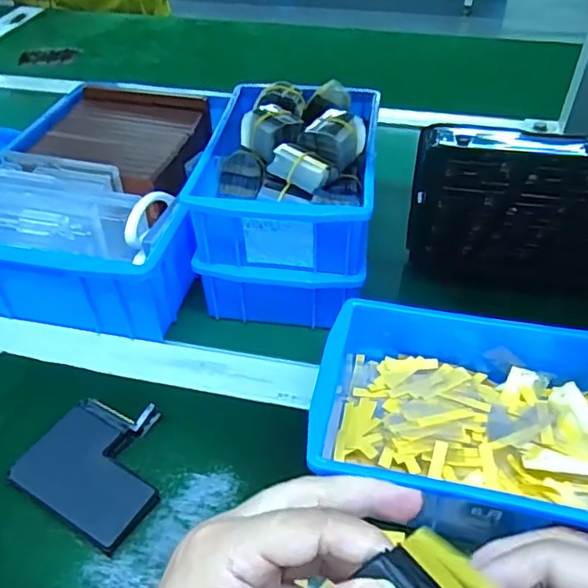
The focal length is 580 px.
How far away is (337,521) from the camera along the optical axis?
0.208m

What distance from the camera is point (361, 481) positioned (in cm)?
24.1

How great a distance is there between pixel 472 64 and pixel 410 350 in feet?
2.193

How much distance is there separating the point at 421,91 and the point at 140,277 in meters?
0.689

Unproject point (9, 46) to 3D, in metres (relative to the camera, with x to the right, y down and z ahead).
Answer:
(-0.509, -0.443, 1.035)

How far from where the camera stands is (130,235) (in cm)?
46.2

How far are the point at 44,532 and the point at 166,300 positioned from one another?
0.602ft

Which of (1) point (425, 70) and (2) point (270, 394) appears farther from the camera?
(1) point (425, 70)

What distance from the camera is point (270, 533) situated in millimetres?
204

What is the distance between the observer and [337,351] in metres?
0.367

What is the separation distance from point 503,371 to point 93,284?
0.990 ft

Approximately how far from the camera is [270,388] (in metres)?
0.428

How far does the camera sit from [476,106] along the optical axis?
902 mm

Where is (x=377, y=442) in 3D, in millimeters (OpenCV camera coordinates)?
(53, 93, 362)

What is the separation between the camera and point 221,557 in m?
0.199

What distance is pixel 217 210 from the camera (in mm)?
404

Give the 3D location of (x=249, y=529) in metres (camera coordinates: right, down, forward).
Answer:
(-0.016, 0.084, 0.205)

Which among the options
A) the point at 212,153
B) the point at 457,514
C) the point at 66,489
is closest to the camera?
the point at 457,514

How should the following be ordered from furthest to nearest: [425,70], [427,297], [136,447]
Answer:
[425,70] → [427,297] → [136,447]

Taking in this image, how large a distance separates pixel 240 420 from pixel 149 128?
807 millimetres

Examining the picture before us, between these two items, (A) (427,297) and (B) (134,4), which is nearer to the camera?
(A) (427,297)

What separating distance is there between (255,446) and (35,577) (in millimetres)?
149

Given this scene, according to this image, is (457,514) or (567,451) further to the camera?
(567,451)
